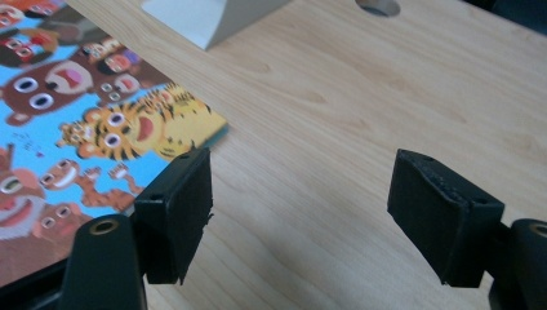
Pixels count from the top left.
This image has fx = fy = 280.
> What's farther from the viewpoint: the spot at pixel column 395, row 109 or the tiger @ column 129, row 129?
The spot at pixel column 395, row 109.
